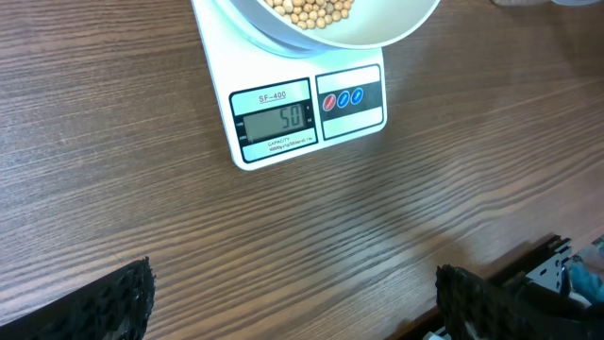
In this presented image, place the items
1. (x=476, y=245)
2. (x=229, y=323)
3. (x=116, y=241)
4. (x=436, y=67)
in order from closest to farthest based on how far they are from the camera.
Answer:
(x=116, y=241), (x=229, y=323), (x=436, y=67), (x=476, y=245)

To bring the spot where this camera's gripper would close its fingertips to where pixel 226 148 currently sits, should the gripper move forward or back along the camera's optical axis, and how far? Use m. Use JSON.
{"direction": "forward", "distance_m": 0.153}

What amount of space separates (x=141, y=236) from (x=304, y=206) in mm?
136

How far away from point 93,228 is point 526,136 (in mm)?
506

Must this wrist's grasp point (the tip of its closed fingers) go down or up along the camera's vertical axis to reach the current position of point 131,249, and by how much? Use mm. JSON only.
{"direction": "down", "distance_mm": 25}

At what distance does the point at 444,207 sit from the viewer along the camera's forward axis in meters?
0.366

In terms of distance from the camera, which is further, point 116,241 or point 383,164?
point 383,164

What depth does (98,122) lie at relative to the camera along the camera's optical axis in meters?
0.209

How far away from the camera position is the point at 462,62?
1.143 feet

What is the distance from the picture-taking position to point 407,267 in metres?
0.353

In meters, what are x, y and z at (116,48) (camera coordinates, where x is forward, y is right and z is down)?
(0.208, -0.128, -0.084)

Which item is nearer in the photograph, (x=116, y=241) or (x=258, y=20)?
(x=258, y=20)

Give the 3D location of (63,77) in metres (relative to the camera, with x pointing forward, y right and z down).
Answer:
(0.198, -0.156, -0.061)

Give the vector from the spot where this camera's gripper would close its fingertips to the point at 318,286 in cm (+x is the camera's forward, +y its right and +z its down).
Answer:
(20.9, 1.6, 8.1)

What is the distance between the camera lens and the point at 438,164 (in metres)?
0.352

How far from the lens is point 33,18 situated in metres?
0.188

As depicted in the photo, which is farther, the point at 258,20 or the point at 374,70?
the point at 374,70

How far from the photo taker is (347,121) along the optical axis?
27.4 centimetres

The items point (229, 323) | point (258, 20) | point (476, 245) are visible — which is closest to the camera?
point (258, 20)

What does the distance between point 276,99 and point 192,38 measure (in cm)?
7.6

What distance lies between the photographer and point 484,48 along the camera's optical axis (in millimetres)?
360

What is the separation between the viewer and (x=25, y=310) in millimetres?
205

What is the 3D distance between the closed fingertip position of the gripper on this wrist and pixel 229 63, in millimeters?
174

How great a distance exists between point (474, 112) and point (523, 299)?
0.242 metres

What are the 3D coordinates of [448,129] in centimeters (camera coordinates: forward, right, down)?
(35.2, 16.8, -4.7)

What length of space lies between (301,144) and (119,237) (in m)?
0.156

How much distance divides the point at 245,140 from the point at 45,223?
14.5cm
